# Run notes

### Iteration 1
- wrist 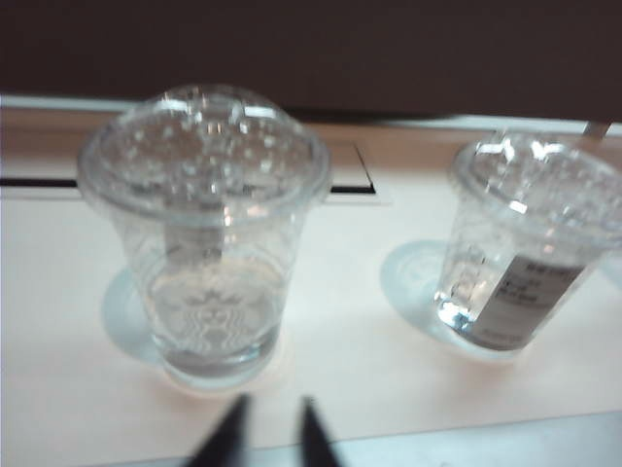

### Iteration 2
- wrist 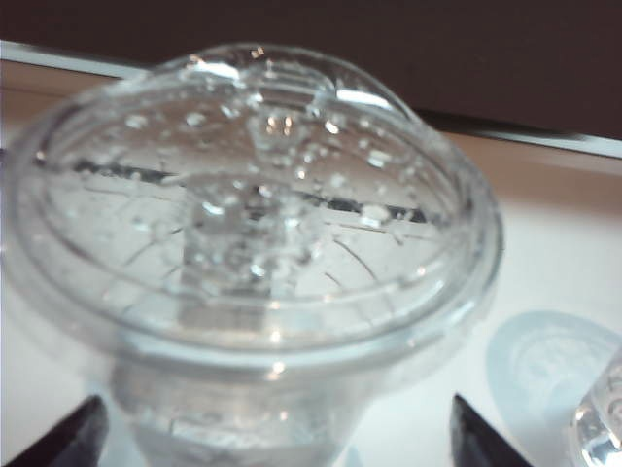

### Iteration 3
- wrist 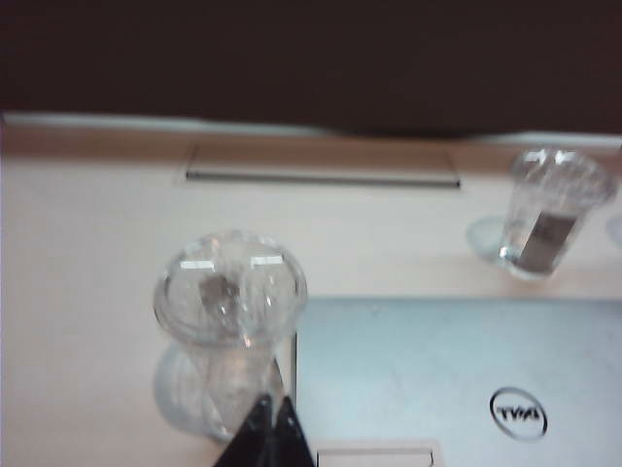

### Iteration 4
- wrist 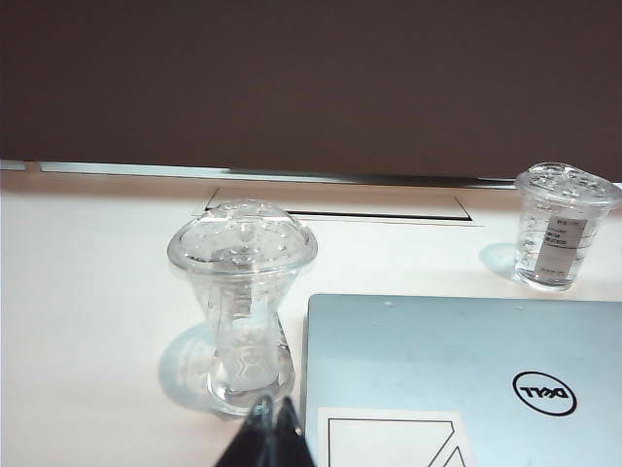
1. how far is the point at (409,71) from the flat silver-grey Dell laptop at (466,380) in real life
Best guess: 19.0 in.
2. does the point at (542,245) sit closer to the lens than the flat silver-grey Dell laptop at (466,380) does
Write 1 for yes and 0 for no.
0
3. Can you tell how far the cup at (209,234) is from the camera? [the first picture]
It's roughly 6.0 in from the lens.
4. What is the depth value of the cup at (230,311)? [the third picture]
It's 10.2 in away.
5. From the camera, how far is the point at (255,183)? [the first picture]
6.6 in or so.
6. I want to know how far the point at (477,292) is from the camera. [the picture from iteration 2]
The camera is 9.9 in from the point at (477,292).
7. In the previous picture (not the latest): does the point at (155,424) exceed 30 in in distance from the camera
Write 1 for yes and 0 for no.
0
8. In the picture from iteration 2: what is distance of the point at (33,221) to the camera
That's 9.4 in.
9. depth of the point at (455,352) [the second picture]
8.5 in.
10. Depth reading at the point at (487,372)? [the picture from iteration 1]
10.1 in, roughly.
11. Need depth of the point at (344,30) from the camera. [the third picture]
The depth is 23.6 in.
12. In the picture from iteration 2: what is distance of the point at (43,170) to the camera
Approximately 10.9 in.
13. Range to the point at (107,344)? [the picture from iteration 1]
I'd estimate 9.5 in.
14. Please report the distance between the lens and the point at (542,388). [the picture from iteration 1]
That's 9.9 in.
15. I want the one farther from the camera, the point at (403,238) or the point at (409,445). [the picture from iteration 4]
The point at (403,238) is further.
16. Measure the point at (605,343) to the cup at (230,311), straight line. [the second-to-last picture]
The distance is about 12.8 in.
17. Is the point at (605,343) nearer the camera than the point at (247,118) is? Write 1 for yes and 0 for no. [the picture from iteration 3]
1
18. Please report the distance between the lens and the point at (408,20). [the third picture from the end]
The point at (408,20) sits about 13.3 in away.
